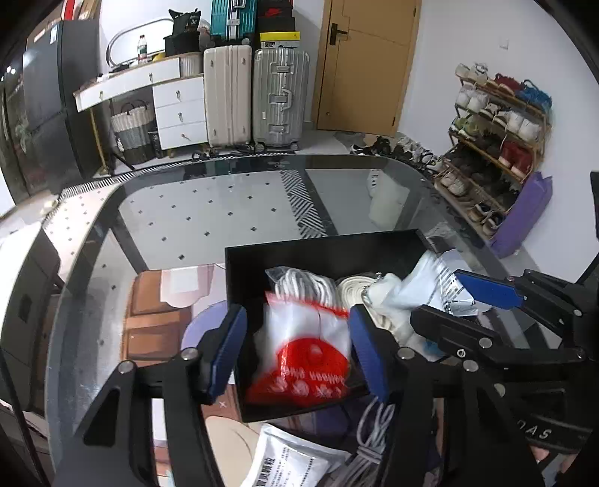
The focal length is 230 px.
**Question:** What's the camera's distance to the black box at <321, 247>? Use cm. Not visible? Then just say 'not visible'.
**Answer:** 18.1 cm

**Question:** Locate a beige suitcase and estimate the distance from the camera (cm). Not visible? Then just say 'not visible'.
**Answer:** <227, 95>, 112.6 cm

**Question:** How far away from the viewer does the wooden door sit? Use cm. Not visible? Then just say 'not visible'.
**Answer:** 145.9 cm

